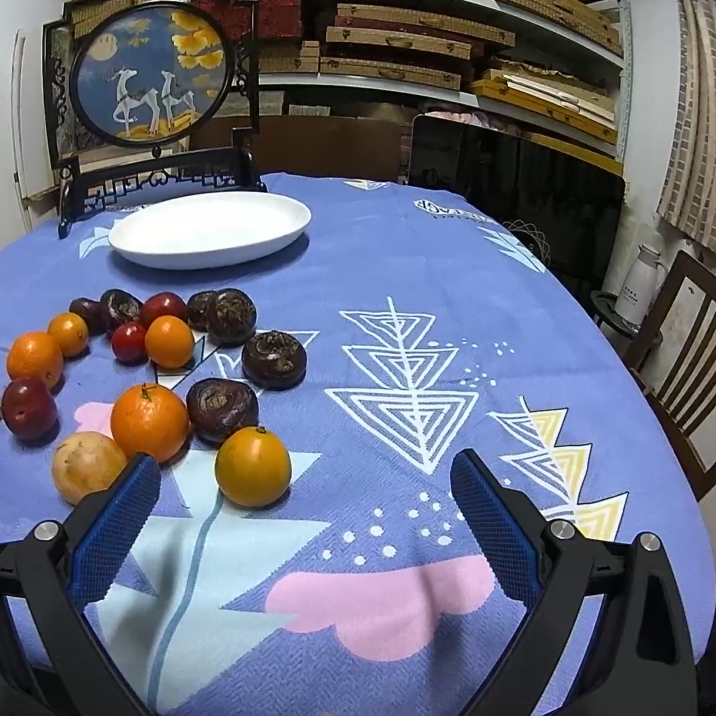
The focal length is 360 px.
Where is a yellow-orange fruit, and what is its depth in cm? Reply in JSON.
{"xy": [253, 467], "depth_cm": 15.4}
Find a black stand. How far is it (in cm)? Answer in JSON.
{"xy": [156, 76], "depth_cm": 47.1}
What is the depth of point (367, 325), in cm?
30.2
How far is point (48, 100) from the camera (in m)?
0.394
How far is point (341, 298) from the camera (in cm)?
33.8
